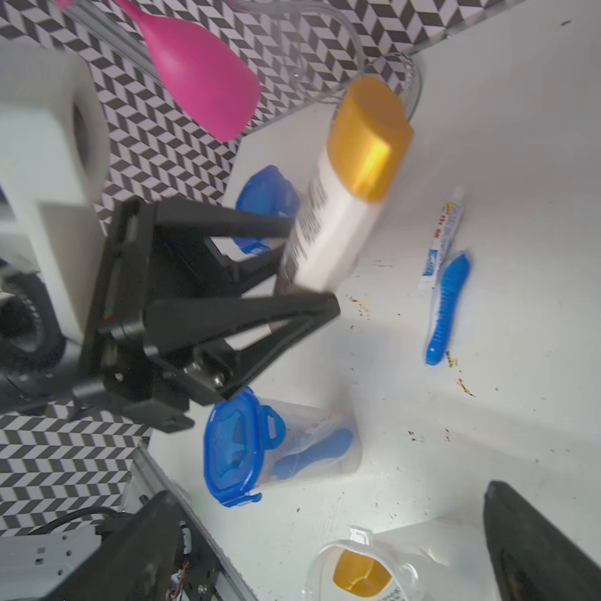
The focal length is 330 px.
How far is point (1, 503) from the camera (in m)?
0.633
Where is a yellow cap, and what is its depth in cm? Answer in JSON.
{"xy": [369, 138], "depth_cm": 9.9}
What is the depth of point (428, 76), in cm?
42.7
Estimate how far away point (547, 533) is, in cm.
7.2
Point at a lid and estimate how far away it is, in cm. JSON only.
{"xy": [246, 426], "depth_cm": 26.9}
